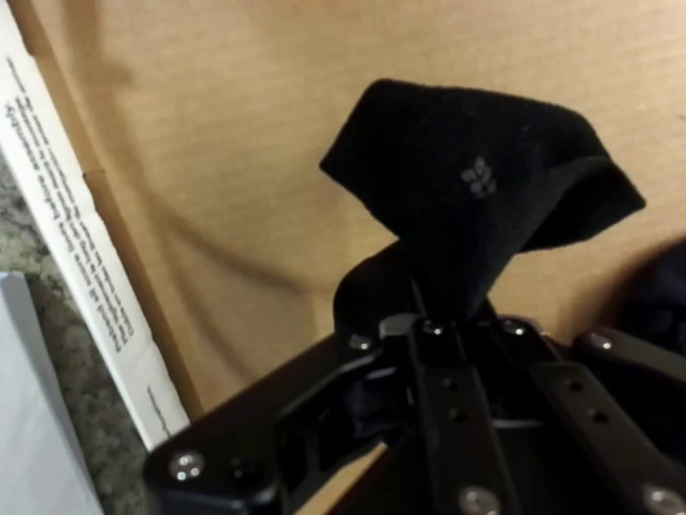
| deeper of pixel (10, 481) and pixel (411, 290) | pixel (10, 481) |
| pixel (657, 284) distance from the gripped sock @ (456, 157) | 0.14 m |
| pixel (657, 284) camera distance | 0.22 m |
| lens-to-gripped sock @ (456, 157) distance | 0.13 m |
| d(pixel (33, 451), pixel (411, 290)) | 0.17 m |
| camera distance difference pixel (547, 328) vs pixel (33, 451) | 0.04 m |
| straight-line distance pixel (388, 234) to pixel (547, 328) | 0.09 m |
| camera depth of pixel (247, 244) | 0.22 m |
